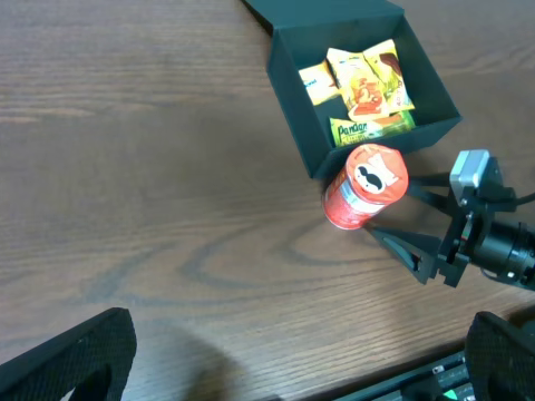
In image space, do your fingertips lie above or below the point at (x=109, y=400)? above
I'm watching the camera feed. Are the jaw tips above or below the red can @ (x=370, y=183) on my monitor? below
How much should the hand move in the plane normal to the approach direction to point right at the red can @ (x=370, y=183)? right by 7.5 cm, then down by 7.6 cm
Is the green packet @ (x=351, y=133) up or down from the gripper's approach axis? down
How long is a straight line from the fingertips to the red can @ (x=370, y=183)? approximately 29.3 cm
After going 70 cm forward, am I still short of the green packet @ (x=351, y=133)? no
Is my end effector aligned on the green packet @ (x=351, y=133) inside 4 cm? no
